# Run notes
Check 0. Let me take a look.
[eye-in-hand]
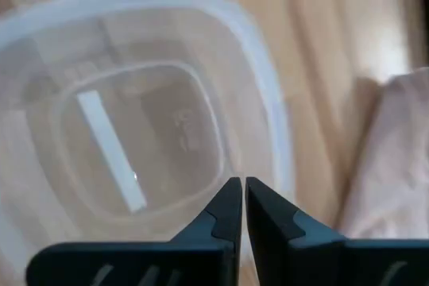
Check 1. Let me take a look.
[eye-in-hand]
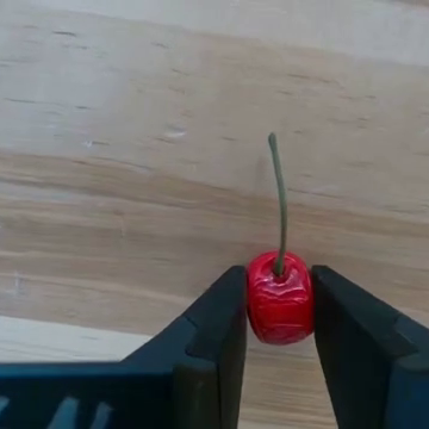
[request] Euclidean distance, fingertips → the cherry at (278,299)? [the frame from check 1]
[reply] 0.5 inches
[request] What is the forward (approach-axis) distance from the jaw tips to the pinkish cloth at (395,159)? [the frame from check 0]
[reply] 5.9 inches
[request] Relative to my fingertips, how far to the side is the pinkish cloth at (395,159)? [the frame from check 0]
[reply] Right by 6.9 inches
